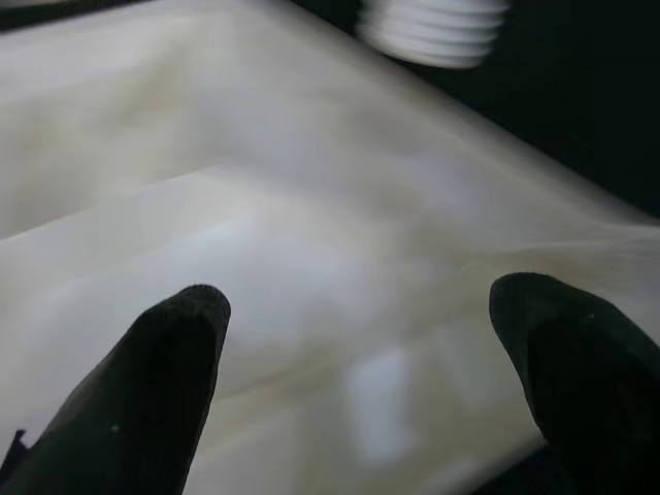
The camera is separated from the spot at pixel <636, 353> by 64 millimetres.
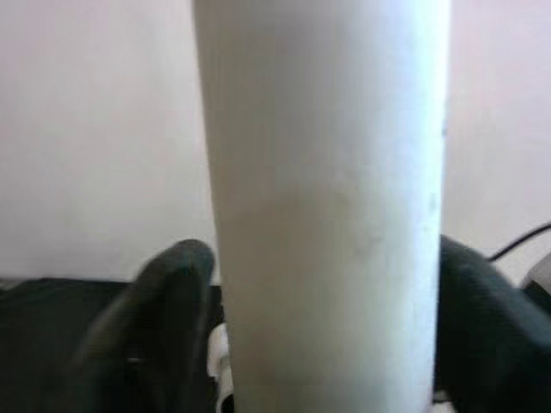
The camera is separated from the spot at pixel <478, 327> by 64 millimetres.
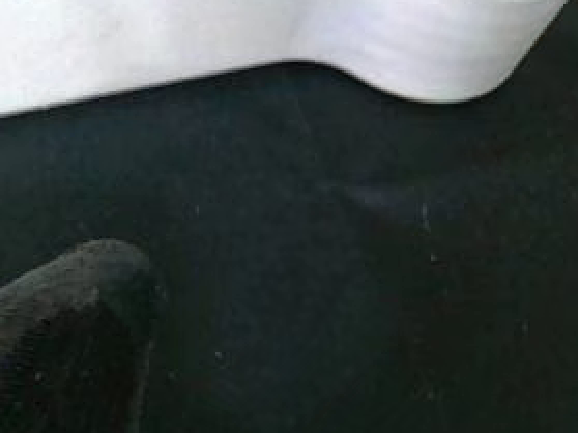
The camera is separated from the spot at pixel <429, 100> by 211 millimetres.
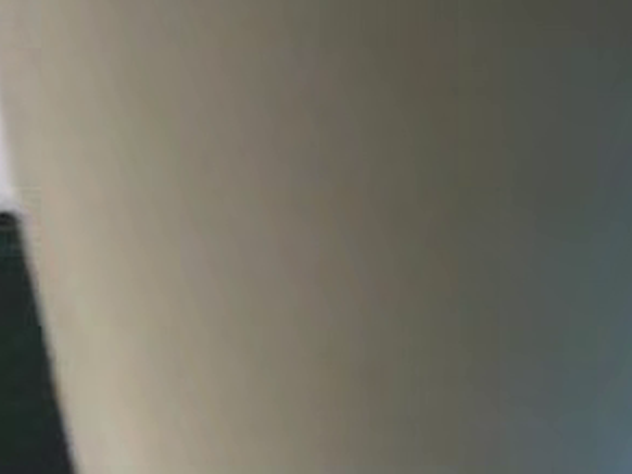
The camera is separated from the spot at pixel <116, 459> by 60 millimetres.
